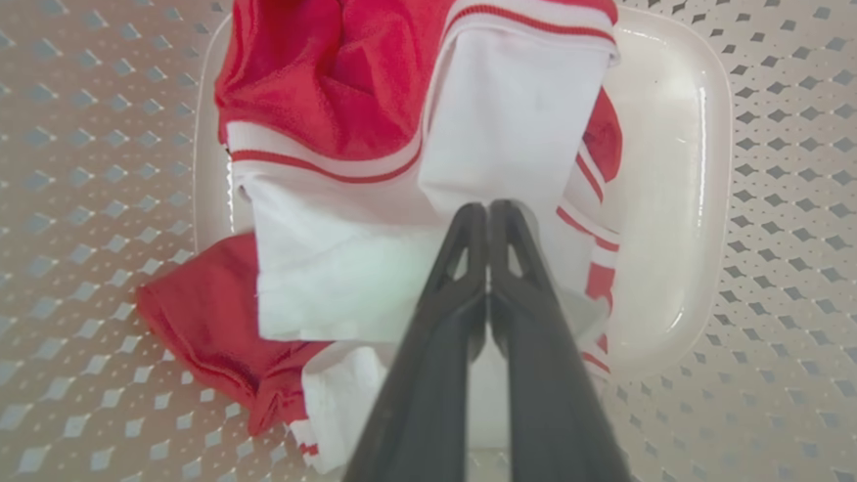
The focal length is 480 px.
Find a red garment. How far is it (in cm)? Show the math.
Position in the image: (196, 304)
Edges: (188, 261), (298, 420)
Apparent size = √((298 - 188)² + (420 - 261)²) = 193 px
Physical size ≈ 7.9 cm
Depth = focal length × physical size / apparent size = 480 × 7.9 / 193 = 19.6 cm
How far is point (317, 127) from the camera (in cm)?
19.1
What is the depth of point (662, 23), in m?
0.232
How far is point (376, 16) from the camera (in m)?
0.189
